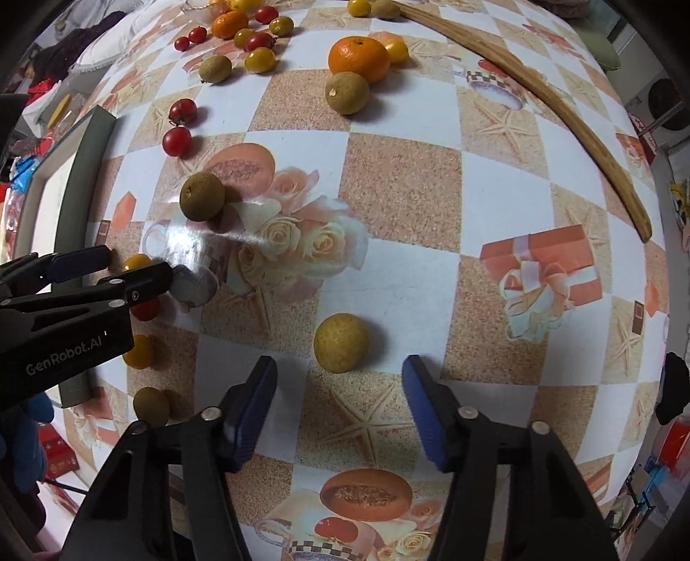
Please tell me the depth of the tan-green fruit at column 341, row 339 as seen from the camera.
It's about 10.6 centimetres away.
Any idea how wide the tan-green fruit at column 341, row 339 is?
I'd estimate 2.3 centimetres.
